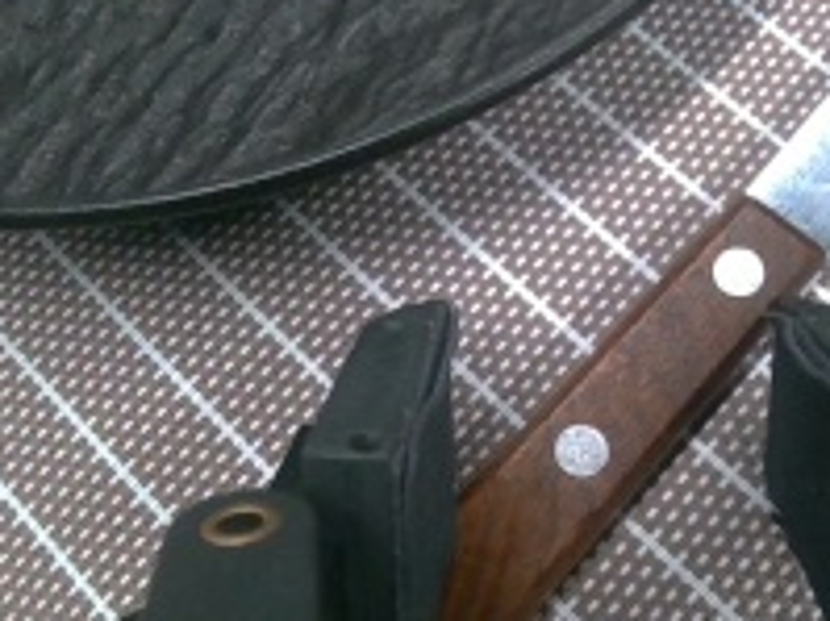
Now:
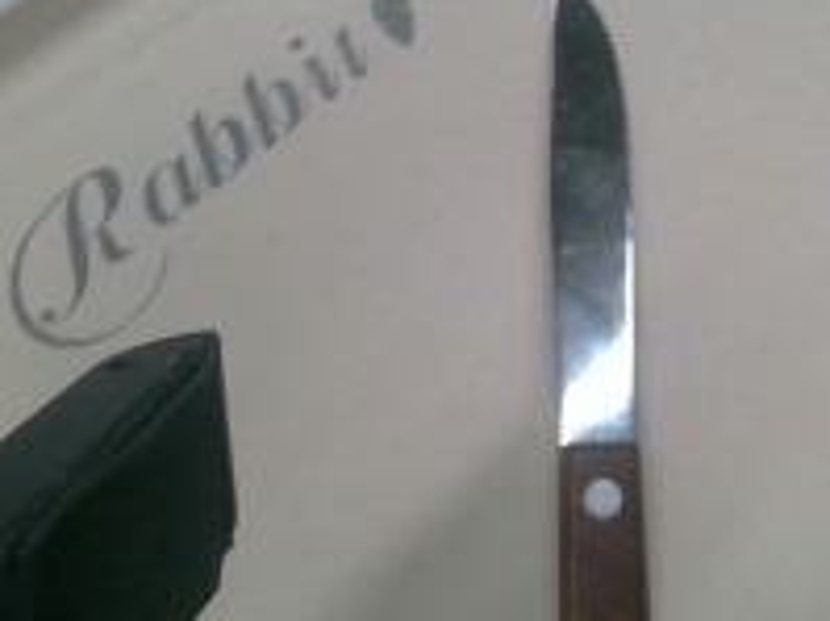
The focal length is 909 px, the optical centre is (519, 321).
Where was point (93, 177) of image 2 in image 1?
out of view
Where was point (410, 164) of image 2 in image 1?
out of view
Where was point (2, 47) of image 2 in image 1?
out of view
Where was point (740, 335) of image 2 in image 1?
out of view
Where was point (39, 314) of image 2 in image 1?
out of view
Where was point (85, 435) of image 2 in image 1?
on the gripper
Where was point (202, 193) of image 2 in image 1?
out of view
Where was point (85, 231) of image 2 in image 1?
out of view
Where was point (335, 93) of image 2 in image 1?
out of view
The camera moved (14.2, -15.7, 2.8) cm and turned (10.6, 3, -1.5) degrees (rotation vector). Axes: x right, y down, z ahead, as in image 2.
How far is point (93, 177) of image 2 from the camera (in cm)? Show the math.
In image 1: out of view, so can't triangulate
Depth by eye ≈ 17.6 cm
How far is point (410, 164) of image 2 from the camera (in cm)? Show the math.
In image 1: out of view, so can't triangulate
Depth by eye ≈ 17.8 cm
